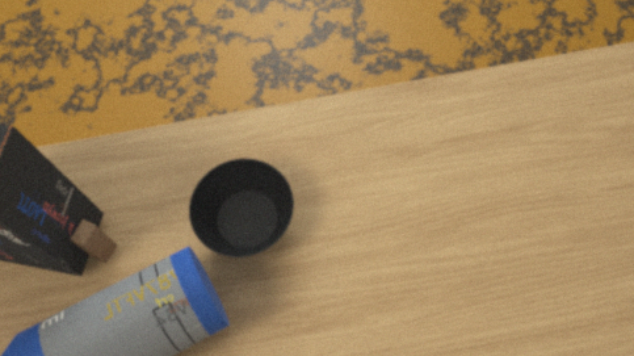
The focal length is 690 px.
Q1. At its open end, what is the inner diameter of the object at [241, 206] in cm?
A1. 8.3 cm

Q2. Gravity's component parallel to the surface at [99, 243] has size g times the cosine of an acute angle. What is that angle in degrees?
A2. 0°

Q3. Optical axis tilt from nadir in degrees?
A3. 24°

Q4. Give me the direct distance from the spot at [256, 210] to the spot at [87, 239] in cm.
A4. 13.7 cm

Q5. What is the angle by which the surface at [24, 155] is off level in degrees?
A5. 90°

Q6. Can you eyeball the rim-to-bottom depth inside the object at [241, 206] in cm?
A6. 2.9 cm

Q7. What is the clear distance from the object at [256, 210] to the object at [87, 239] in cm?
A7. 6.8 cm

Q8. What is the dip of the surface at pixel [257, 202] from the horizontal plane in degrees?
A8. 0°

